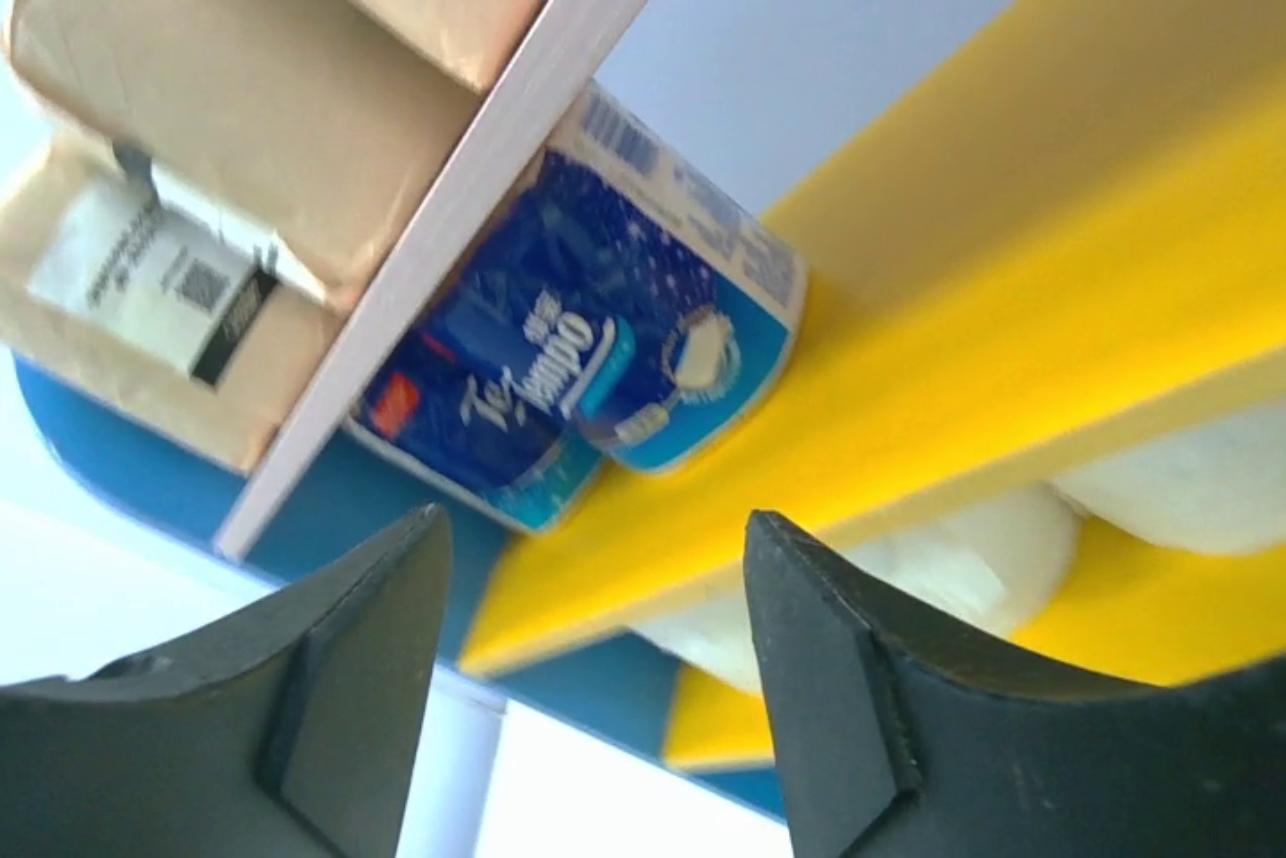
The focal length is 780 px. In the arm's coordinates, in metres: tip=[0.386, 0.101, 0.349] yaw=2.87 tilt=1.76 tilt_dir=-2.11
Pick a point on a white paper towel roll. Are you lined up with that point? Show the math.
White paper towel roll: at (1238, 487)
Going straight down, the gripper lands at: (853, 675)
Error right in the picture ≈ 0.083 m
Error up in the picture ≈ 0.057 m
Picture right, in the arm's axes = (cos(yaw), sin(yaw)) = (cos(2.87), sin(2.87)) = (-0.963, 0.268)
Picture up, in the arm's axes = (-sin(yaw), cos(yaw)) = (-0.268, -0.963)
Move = error right · picture right + error up · picture up = 0.083 · (-0.963, 0.268) + 0.057 · (-0.268, -0.963) = (-0.095, -0.033) m
Target = tip + move = (0.386, 0.101) + (-0.095, -0.033) = (0.291, 0.068) m
Length of the move = √((-0.095)² + (-0.033)²) = 0.101 m
Lined up (within 0.02 m)? 0.101 ≥ 0.02, so no
